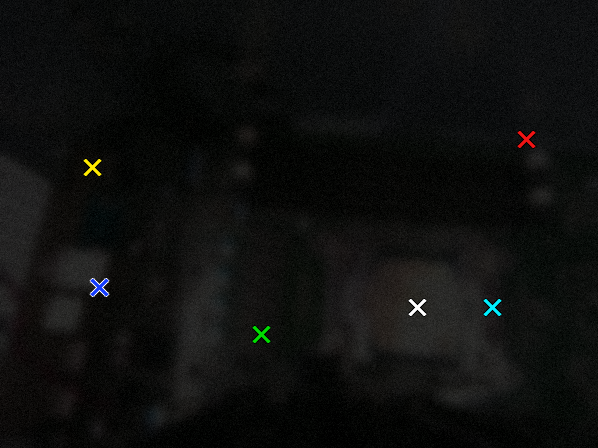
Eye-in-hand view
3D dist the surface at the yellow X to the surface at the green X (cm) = 11.0
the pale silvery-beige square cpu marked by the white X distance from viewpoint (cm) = 17.2
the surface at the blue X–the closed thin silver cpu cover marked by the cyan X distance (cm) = 17.7
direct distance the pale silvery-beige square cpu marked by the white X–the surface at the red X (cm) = 11.2
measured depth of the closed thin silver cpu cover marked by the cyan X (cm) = 17.4
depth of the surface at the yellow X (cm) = 17.1
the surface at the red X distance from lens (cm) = 19.8
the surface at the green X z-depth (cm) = 16.9
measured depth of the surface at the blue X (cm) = 15.3
